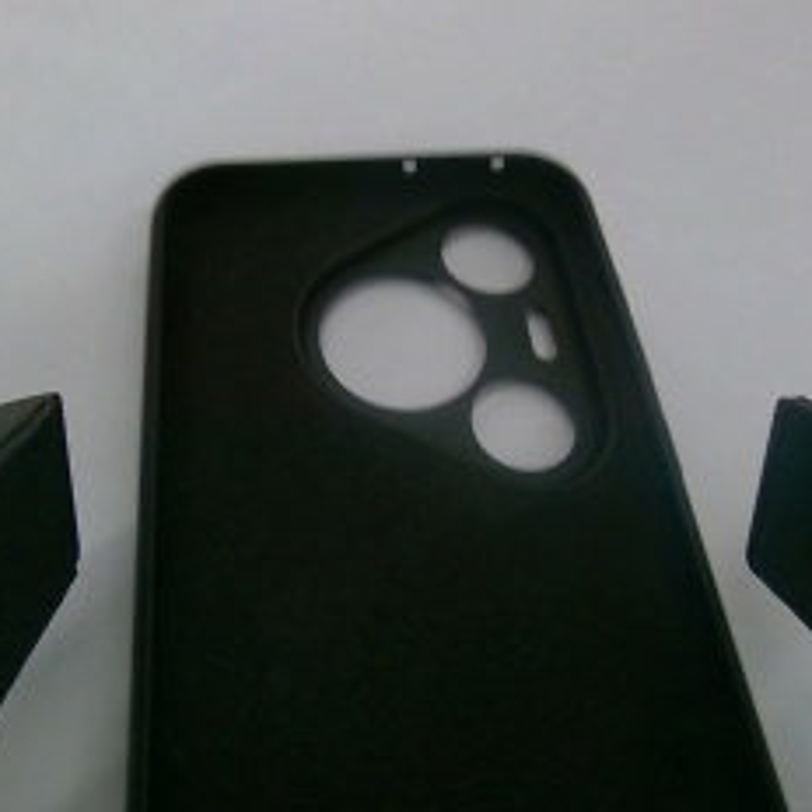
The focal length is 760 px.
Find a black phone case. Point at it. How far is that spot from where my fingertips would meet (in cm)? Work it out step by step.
Where the fingertips would meet: pixel (400, 433), depth ~ 11.2 cm
Black phone case: pixel (439, 666), depth ~ 10.7 cm
Forward = object depth - fingertip depth = 10.7 - 11.2 = -0.5 cm
Right of the fingertips ~ 0.5 cm
Down from the fingertips ~ 3.3 cm
Distance = sqrt(forward**2 + right**2 + down**2) = sqrt((-0.5)**2 + 0.5**2 + 3.3**2) = 3.4 cm
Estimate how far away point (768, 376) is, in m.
0.14
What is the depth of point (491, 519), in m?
0.12
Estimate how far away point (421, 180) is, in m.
0.15
